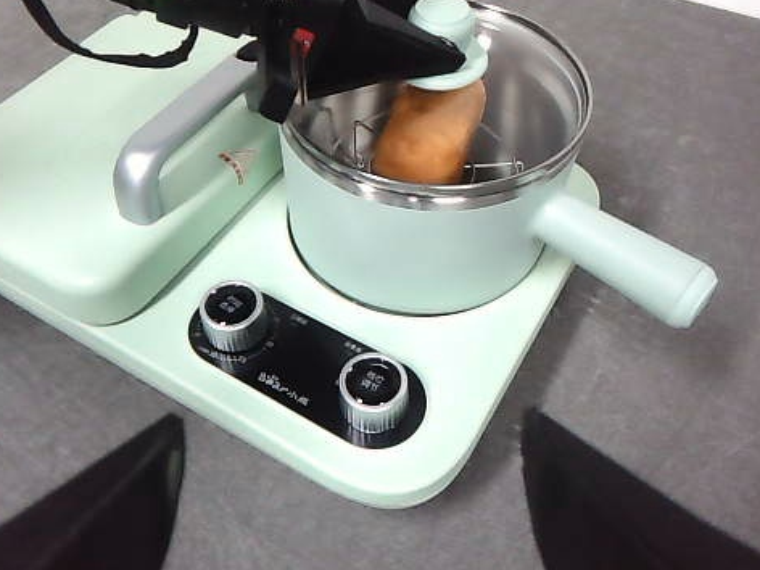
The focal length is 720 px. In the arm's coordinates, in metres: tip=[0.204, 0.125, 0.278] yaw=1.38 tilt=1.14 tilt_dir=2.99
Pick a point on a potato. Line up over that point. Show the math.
Potato: at (432, 129)
Spot straight below the gripper: below the picture
Error right in the picture ≈ 0.032 m
Error up in the picture ≈ 0.235 m
Picture right, in the arm's axes = (cos(yaw), sin(yaw)) = (cos(1.38), sin(1.38)) = (0.190, 0.982)
Picture up, in the arm's axes = (-sin(yaw), cos(yaw)) = (-0.982, 0.190)
Move = error right × picture right + error up × picture up = 0.032 × (0.190, 0.982) + 0.235 × (-0.982, 0.190) = (-0.225, 0.076) m
New position = tip + move = (0.204, 0.125) + (-0.225, 0.076) = (-0.021, 0.201) m
Distance to move = √((-0.225)² + 0.076²) = 0.237 m
Already lined up (within 0.02 m)? 0.237 ≥ 0.02, so no
